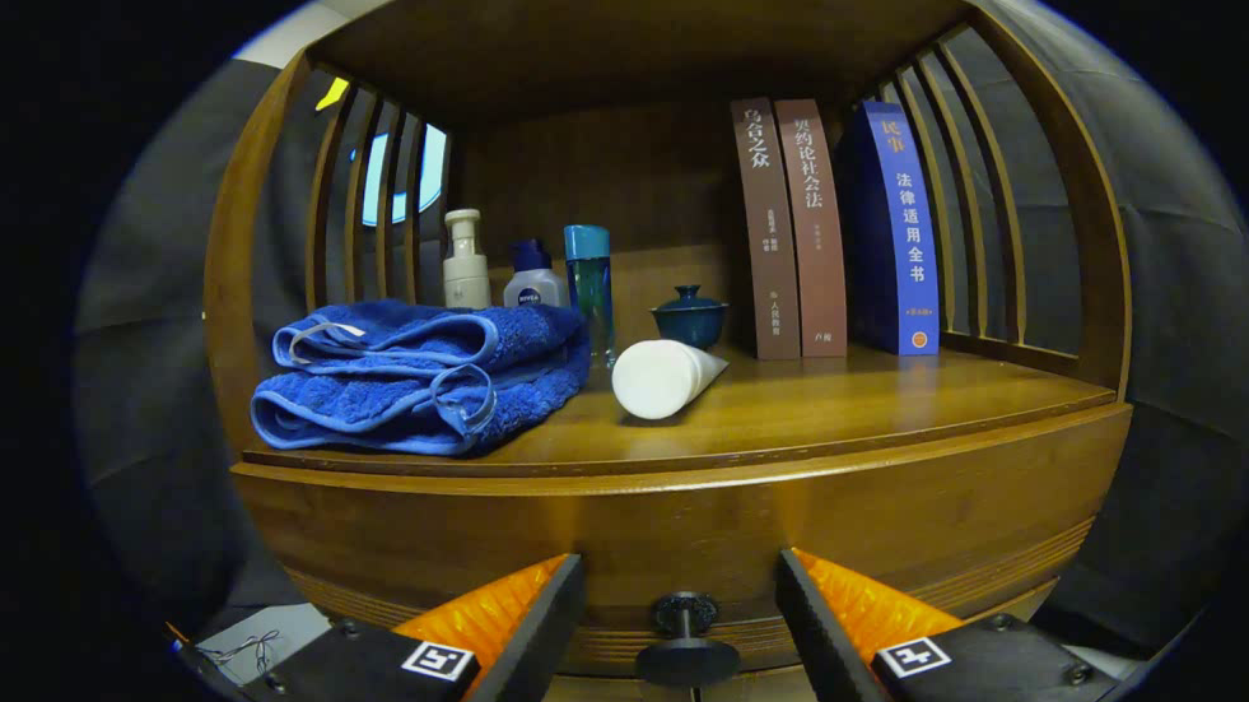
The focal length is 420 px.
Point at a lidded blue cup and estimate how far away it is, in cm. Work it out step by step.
Location: (691, 316)
Opposite edges: (660, 305), (725, 325)
Size in pixels = √((725 - 660)² + (325 - 305)²) = 68 px
True size ≈ 6.2 cm
Distance from the camera = focal length · true size / size in pixels = 420 · 6.2 / 68 = 38.3 cm
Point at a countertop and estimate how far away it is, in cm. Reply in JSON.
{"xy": [823, 409], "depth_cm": 18.6}
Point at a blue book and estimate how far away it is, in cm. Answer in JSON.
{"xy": [900, 231], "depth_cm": 28.0}
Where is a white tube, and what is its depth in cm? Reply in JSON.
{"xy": [665, 377], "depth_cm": 17.7}
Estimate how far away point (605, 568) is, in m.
0.14
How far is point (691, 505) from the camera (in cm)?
13.0
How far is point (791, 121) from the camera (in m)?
0.28
